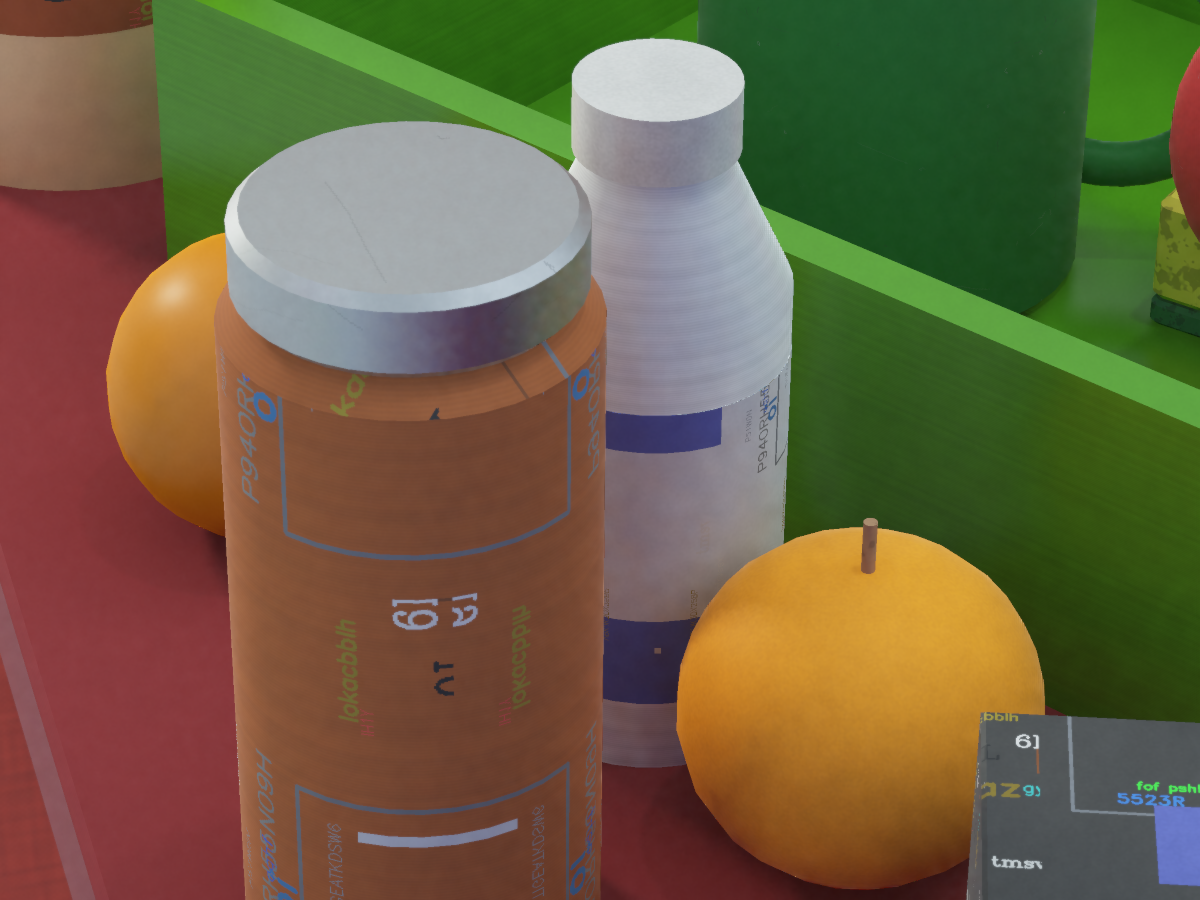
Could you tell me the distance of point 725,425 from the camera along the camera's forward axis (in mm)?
704

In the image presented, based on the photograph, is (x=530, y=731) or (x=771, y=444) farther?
(x=771, y=444)

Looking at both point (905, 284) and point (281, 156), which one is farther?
point (905, 284)

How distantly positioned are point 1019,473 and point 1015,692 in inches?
2.43

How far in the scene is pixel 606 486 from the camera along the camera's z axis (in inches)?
27.91

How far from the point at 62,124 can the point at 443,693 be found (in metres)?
0.309

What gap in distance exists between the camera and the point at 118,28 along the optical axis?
898 mm

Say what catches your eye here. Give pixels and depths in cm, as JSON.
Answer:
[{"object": "jar", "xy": [415, 518], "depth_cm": 61.9}]

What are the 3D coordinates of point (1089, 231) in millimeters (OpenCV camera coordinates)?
(111, -49, 901)

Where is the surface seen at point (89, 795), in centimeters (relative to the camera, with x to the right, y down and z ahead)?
(-9.4, 6.4, 73.5)

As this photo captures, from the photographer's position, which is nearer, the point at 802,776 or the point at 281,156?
the point at 281,156

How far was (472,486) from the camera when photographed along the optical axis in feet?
2.028

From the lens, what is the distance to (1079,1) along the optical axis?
836mm

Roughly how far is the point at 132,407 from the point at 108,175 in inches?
6.03

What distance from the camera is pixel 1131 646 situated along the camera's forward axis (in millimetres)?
738

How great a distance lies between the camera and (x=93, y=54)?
2.953ft

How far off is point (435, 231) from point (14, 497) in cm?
22.3

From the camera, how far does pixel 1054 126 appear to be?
0.847 m
